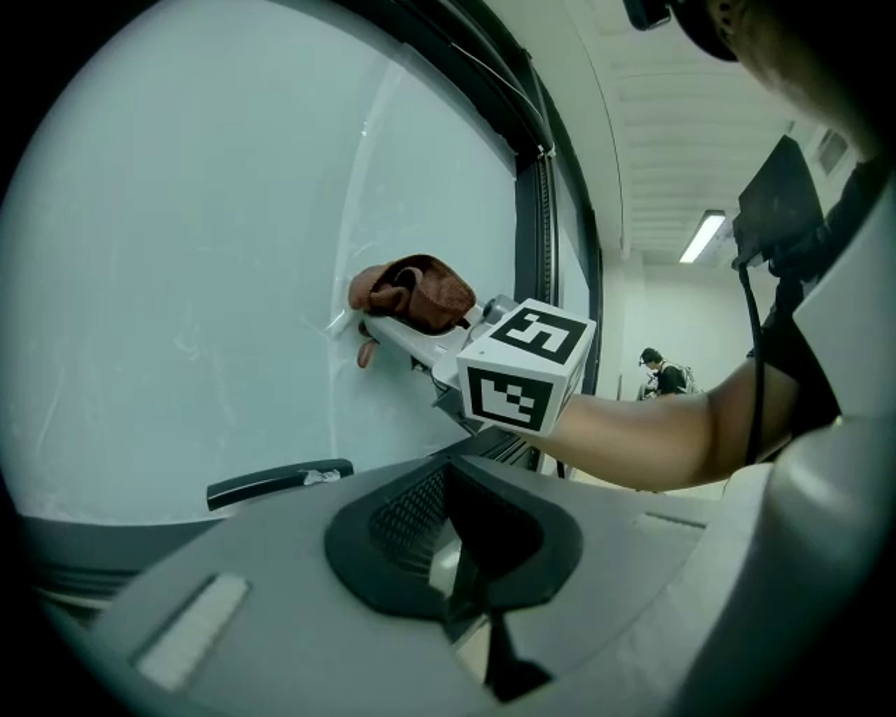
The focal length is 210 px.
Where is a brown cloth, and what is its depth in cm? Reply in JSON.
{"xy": [417, 290], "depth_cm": 16.3}
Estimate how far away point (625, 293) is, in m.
2.306
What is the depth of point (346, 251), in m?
0.196
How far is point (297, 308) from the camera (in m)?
0.168
